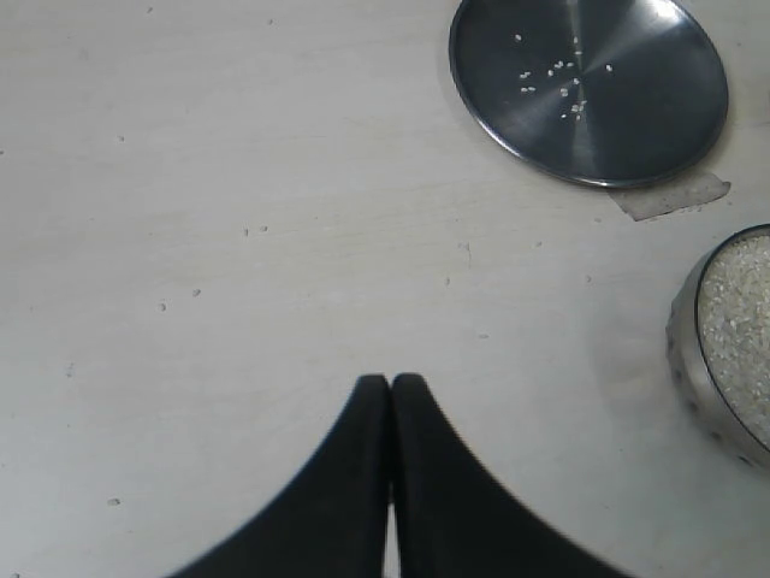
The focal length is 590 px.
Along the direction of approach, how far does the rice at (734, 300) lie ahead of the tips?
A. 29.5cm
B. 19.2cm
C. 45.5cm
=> B.
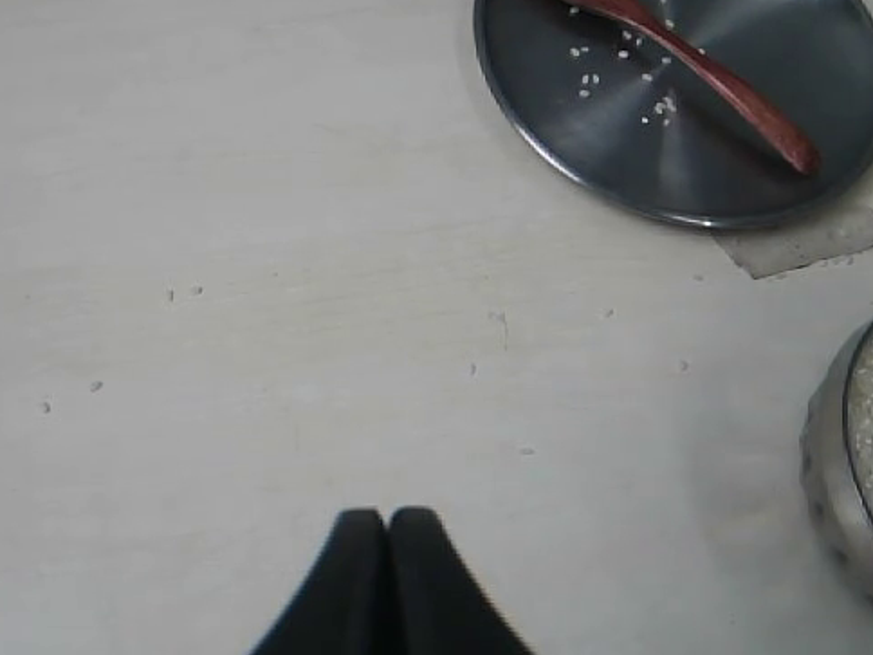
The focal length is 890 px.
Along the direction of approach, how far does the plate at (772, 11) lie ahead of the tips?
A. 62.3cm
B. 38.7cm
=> B.
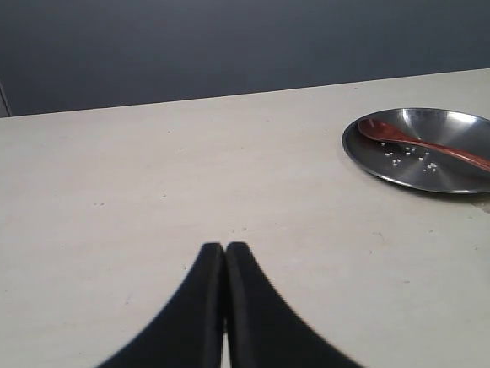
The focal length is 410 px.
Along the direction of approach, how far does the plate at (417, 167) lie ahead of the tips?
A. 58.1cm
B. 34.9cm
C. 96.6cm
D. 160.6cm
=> B.
